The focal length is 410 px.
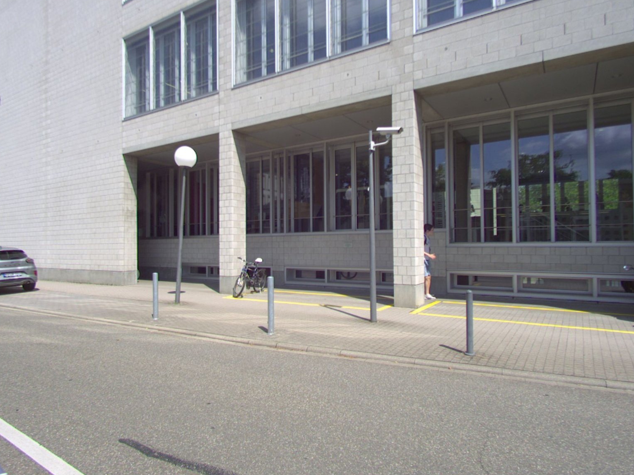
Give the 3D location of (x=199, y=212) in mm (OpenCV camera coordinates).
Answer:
(-4864, -1032, 16865)

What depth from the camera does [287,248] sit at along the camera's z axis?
45.8ft

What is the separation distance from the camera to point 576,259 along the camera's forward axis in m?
9.86

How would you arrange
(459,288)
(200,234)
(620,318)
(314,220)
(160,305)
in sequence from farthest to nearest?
(200,234) → (314,220) → (459,288) → (160,305) → (620,318)

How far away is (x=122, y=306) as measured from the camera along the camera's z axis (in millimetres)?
10528

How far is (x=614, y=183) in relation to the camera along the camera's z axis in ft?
80.3

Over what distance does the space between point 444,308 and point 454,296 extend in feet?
6.79

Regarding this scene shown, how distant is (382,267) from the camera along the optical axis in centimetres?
1225

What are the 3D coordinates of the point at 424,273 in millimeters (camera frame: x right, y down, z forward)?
(2435, 795, 9570)

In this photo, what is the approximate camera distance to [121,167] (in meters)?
14.7

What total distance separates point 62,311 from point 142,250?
8.38 m

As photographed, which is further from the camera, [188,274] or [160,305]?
[188,274]

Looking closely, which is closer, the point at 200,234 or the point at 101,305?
the point at 101,305

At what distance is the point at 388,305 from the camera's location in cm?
988

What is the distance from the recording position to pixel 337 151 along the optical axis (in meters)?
13.6

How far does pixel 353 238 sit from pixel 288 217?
4726 millimetres

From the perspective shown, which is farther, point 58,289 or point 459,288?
point 58,289

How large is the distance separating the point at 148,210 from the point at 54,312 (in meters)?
8.84

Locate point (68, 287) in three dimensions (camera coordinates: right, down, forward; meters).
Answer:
(-9.90, 1.93, 15.94)

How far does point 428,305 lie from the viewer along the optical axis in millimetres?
9745

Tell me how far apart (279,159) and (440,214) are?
5.98 metres

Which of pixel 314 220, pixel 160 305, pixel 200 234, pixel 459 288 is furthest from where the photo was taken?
pixel 200 234

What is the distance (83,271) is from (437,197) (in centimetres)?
1347
